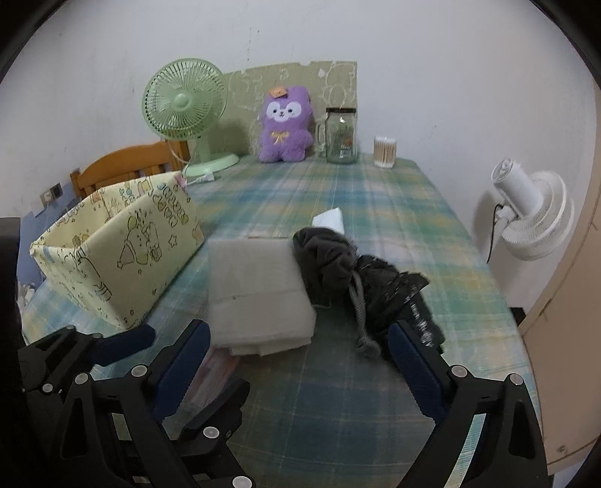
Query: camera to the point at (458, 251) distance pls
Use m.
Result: Roughly 0.237 m
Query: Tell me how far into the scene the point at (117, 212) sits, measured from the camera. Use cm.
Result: Roughly 27.0 cm
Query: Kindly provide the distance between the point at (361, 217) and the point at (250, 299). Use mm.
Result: Roughly 215 mm
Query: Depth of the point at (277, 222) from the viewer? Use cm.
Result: Roughly 31.0 cm
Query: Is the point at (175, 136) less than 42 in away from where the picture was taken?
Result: Yes
